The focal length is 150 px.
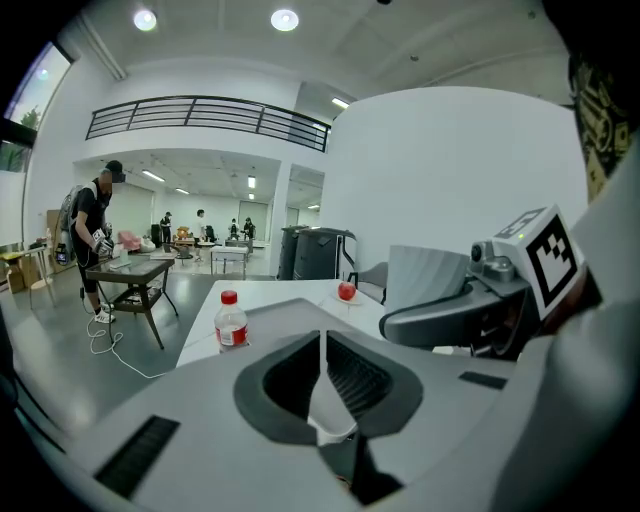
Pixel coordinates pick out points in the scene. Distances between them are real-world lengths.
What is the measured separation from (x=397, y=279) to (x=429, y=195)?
5.040 feet

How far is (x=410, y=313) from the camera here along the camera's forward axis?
0.101 m

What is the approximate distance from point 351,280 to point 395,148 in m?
1.689

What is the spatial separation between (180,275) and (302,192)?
4056mm

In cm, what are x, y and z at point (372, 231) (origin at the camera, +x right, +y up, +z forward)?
(64.3, 31.8, 181.9)

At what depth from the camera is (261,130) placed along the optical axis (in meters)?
2.480

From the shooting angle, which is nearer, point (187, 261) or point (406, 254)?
point (406, 254)

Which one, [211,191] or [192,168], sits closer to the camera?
[192,168]

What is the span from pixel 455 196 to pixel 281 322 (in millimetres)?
1536

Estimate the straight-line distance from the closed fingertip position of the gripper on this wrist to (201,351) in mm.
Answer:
344

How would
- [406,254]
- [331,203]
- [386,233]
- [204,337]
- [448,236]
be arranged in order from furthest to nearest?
[331,203], [386,233], [448,236], [204,337], [406,254]

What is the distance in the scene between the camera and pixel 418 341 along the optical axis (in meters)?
0.094

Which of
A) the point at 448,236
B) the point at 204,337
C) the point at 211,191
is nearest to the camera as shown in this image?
the point at 204,337

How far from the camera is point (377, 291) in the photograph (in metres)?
1.625

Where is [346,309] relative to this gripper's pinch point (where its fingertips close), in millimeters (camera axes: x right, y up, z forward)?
(93, -155, 464)

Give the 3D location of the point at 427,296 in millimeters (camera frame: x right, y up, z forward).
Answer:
(89, -33, 109)

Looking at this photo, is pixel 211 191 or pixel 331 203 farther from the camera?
pixel 211 191

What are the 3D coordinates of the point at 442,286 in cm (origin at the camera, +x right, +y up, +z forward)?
(9.8, -2.4, 10.2)

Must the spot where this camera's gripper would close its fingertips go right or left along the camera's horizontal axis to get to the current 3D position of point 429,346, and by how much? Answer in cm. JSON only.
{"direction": "right", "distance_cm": 7.5}

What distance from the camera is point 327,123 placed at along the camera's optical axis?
10.013 ft

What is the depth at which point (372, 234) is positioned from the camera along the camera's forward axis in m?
1.825

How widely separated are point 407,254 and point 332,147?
355.0 cm

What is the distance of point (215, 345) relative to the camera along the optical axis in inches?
11.08

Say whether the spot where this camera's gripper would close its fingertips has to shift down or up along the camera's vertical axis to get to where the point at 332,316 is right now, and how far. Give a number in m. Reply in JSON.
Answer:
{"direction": "down", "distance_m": 0.133}

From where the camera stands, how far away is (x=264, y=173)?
147.35 inches

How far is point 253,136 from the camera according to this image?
7.700 feet

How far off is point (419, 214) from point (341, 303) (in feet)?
4.076
